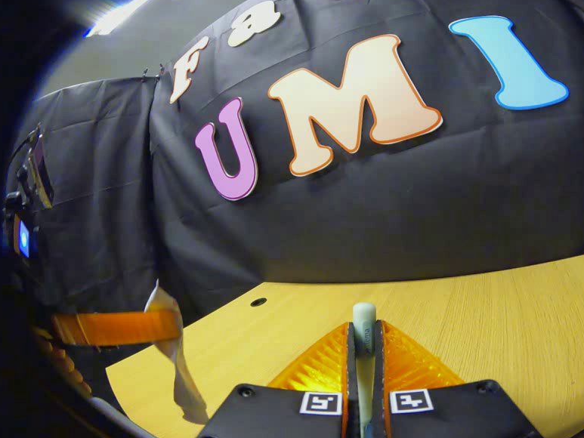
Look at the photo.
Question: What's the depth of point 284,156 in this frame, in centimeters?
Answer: 62.4 cm

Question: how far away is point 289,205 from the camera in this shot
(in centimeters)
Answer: 65.1 cm

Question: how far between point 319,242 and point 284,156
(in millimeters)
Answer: 270 mm

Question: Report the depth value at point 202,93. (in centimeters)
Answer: 81.7 cm

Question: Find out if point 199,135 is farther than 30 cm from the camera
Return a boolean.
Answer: True

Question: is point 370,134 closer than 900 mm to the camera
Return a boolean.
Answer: True

